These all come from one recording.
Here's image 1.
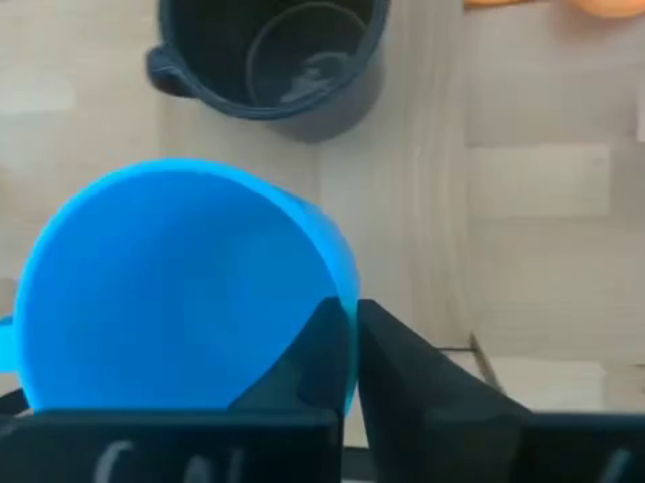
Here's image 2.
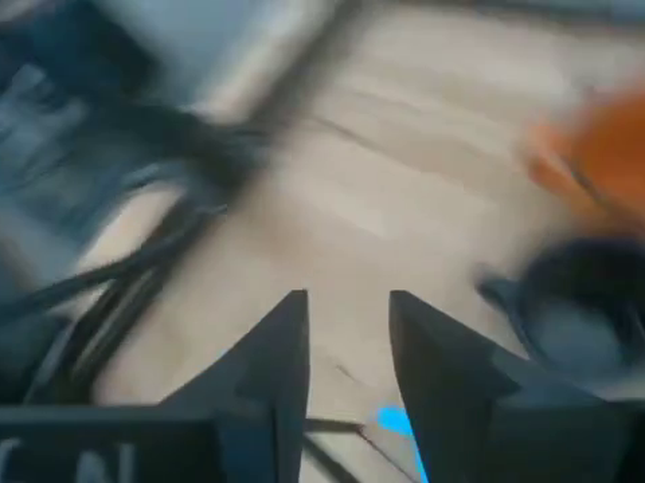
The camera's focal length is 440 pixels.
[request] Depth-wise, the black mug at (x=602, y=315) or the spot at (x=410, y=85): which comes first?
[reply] black mug at (x=602, y=315)
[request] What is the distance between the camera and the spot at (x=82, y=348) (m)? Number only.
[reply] 0.602
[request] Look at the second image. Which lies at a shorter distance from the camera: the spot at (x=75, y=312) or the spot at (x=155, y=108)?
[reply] spot at (x=155, y=108)
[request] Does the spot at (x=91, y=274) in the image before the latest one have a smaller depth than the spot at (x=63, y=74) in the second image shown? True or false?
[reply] true
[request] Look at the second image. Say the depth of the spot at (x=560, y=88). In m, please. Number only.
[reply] 0.500
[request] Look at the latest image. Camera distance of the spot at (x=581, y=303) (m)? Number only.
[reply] 0.316
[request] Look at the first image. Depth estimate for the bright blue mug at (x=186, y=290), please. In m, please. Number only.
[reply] 0.153
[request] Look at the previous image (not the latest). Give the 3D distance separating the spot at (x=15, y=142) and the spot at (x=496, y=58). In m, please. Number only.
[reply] 0.400
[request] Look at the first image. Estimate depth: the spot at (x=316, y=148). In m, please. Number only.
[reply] 0.278
